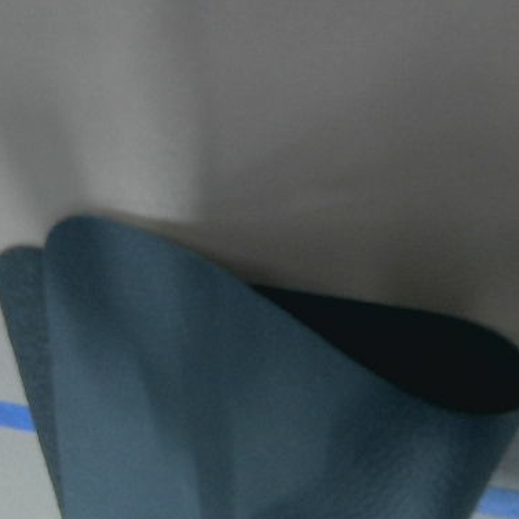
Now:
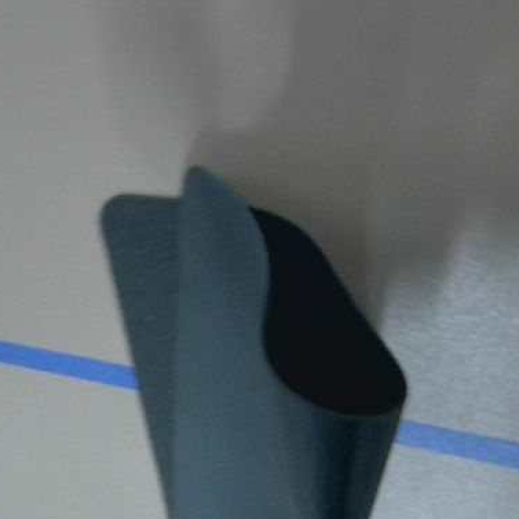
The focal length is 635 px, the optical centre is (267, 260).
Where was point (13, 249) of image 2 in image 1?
out of view
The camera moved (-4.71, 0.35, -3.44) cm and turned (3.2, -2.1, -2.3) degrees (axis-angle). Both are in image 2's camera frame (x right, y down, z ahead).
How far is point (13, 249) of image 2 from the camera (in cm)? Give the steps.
Same point in image 1: out of view, so can't triangulate
Depth ≈ 18.5 cm
